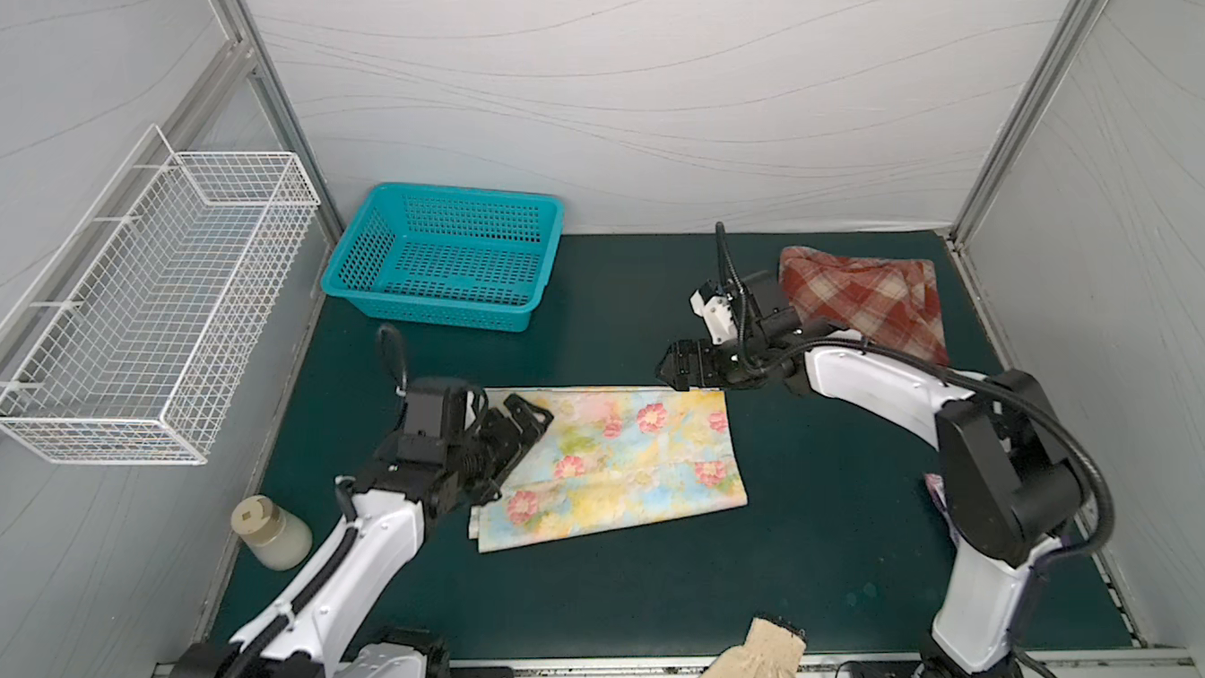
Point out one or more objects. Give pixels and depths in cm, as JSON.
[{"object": "teal plastic basket", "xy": [441, 256], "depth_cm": 120.5}]
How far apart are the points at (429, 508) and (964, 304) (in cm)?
96.0
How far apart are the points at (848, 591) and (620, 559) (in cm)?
29.4
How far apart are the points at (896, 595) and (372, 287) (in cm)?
93.3
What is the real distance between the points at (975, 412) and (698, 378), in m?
0.373
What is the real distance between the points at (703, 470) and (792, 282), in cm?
37.5
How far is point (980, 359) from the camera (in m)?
1.086
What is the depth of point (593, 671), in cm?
78.4
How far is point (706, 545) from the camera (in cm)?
86.5
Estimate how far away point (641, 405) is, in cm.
98.9
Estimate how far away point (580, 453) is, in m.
0.935
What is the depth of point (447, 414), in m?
0.685
